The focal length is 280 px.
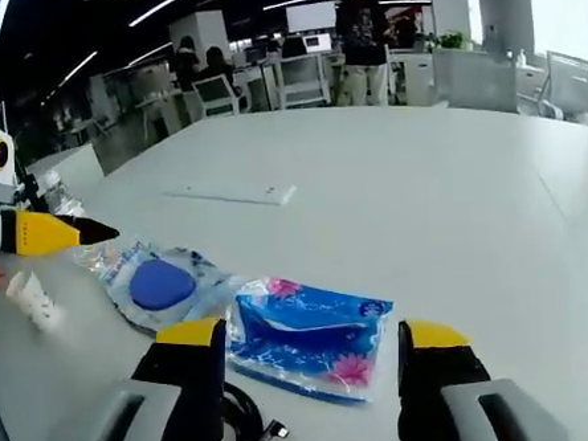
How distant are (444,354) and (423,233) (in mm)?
272

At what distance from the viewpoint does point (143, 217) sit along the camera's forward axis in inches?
19.51

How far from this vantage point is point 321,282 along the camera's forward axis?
0.967 feet

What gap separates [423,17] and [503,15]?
163.4cm

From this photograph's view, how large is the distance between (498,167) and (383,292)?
360 millimetres

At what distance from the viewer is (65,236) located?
0.137m

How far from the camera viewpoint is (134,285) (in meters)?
0.320

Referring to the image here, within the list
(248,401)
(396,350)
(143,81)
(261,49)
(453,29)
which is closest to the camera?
(248,401)

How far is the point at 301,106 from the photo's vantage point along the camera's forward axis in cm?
259.0

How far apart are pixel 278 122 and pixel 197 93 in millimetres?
2489

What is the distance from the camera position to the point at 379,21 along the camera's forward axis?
198.6 cm

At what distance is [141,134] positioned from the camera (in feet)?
14.157

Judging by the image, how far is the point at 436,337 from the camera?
0.087 meters

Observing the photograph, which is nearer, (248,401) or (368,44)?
(248,401)

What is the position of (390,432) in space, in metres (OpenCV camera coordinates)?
(0.068, 0.159, 0.154)

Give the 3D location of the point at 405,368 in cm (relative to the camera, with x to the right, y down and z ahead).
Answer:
(3.6, 5.0, 7.8)

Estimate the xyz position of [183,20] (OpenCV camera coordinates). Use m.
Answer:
(-2.139, -3.692, 3.949)

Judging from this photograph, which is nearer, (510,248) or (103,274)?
(510,248)

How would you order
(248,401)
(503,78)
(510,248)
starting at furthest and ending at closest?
(503,78), (510,248), (248,401)

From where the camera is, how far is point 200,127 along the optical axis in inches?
41.03

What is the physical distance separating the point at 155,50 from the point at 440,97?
5.274m

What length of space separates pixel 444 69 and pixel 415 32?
12.305 feet

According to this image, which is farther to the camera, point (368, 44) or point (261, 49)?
point (261, 49)
